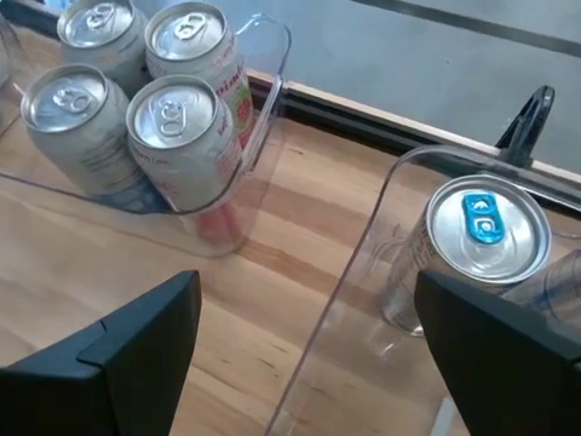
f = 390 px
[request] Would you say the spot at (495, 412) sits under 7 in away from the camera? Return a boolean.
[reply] True
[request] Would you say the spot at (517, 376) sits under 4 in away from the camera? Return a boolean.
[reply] True
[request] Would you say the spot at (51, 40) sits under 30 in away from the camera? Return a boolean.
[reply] True
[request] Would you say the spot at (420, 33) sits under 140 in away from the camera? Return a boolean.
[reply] True
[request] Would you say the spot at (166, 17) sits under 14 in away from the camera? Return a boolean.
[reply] True
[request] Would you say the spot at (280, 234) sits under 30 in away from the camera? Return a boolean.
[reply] True
